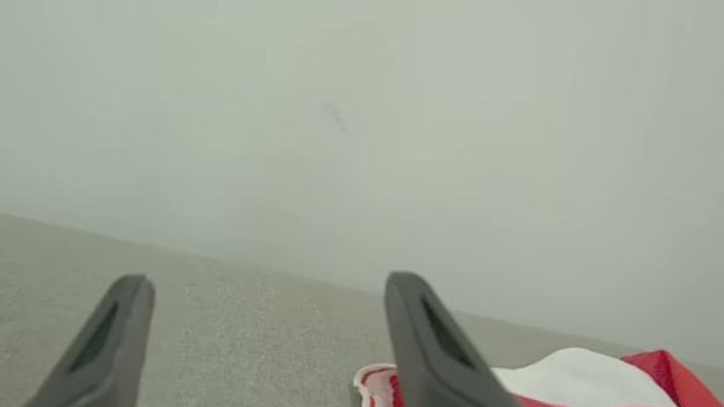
Give me the range from the camera to point x=459, y=113.
Roughly 69.1cm

Estimate the camera's range to point x=512, y=367.
Roughly 41.7cm

Point x=571, y=319 vs point x=23, y=242, which is nearer the lens?
Point x=23, y=242

Point x=60, y=288 closer than 24cm to the lens? Return a boolean.
False

how far away is point x=23, y=242 from point x=571, y=319
Roughly 71.4cm

How far away does point x=694, y=210 sit from the point where this was shot?
Roughly 81.2cm

depth from camera for point x=205, y=223
Roughly 68.0cm

